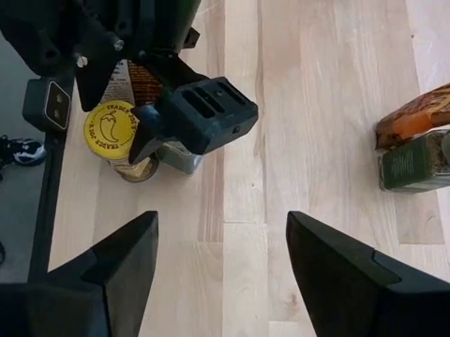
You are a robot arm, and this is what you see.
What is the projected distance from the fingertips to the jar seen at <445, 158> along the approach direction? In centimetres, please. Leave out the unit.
13.8
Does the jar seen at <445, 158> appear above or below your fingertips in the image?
above
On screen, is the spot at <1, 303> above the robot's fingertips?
no
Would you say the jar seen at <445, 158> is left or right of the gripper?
right
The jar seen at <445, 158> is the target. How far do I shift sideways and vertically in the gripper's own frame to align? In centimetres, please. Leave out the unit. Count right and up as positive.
19.5, -2.2
